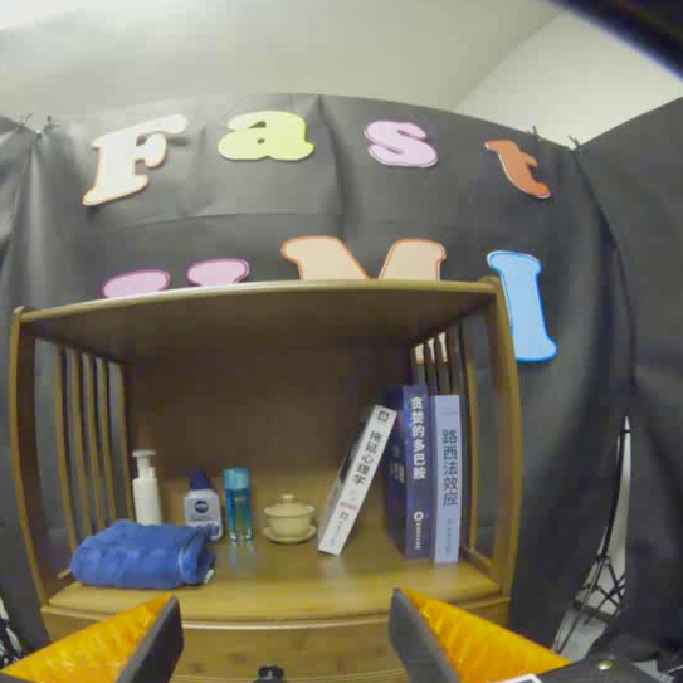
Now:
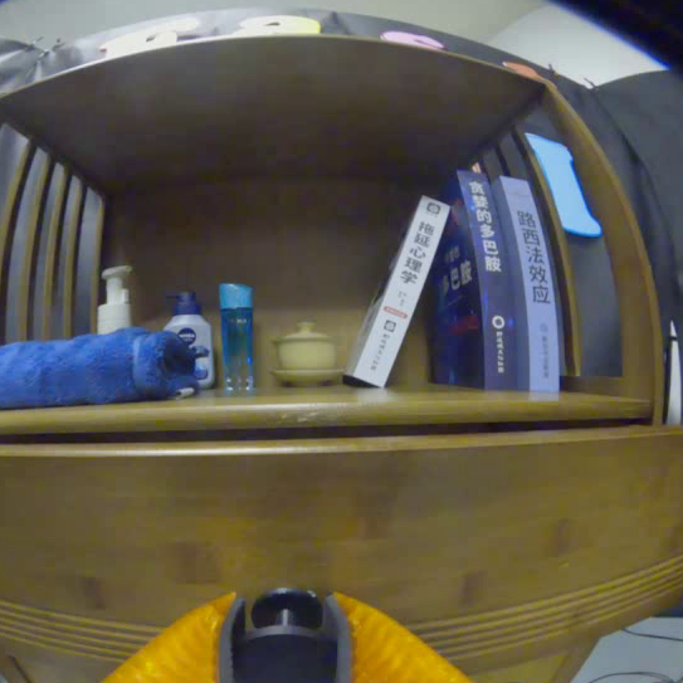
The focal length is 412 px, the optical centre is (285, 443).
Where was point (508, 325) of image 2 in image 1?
[425, 517]
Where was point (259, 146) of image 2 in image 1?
[248, 339]
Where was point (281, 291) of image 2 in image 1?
[270, 455]
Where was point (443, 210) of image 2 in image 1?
[390, 418]
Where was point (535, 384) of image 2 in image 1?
[439, 560]
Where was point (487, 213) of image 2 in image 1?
[421, 428]
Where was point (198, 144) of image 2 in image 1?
[197, 340]
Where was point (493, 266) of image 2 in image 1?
[419, 474]
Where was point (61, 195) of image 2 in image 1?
[91, 384]
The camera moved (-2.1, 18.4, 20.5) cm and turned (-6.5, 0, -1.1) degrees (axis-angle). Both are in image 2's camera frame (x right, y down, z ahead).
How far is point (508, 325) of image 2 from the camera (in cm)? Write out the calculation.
Same point in image 1: (425, 517)
Lens distortion: too large to triangulate
Estimated depth ≈ 33.3 cm
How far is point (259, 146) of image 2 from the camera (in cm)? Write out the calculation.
Same point in image 1: (248, 339)
Lens distortion: too large to triangulate
Estimated depth ≈ 40.1 cm
